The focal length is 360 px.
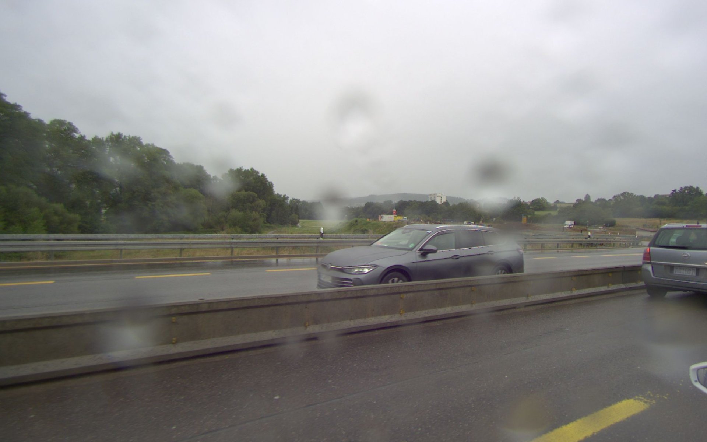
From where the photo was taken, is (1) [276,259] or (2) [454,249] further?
(1) [276,259]

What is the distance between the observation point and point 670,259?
271 inches

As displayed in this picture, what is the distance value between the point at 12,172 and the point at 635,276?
3820 inches

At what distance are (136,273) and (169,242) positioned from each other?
154cm

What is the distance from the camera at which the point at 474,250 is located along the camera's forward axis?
627 cm

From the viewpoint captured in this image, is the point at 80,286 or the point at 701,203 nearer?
the point at 701,203

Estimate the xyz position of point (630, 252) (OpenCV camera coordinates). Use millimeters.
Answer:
(5349, 542, 7056)

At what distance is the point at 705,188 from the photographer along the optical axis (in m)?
6.56

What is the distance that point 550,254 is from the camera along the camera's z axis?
7.91 metres

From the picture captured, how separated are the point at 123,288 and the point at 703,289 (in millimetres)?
16202

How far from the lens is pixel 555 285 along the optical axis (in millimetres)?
7327

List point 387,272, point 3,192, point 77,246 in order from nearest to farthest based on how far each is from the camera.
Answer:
point 387,272
point 77,246
point 3,192

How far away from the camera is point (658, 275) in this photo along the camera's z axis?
7.02 m

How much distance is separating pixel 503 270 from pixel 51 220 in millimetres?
89013

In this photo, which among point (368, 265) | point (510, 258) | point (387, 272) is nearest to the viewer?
point (387, 272)

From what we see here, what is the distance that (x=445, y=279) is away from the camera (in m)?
5.78

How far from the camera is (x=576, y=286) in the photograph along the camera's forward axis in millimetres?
7738

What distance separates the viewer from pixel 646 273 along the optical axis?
7.19 meters

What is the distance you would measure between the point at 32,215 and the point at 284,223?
74069mm

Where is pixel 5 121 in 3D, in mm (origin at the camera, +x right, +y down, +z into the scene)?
(-62438, -17444, 64522)

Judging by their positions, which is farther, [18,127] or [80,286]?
[18,127]

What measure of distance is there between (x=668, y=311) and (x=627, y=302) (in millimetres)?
666

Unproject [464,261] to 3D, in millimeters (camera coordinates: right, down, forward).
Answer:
(1818, 618, 6108)
